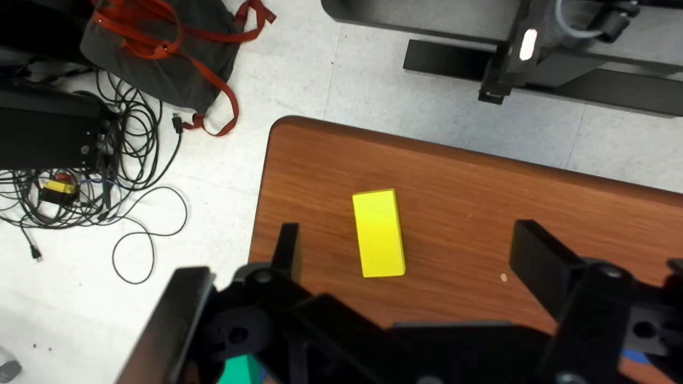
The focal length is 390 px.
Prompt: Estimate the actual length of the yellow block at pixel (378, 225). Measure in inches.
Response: 2.3 inches

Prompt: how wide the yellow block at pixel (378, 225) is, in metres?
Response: 0.030 metres

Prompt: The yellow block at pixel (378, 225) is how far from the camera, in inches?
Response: 10.5 inches

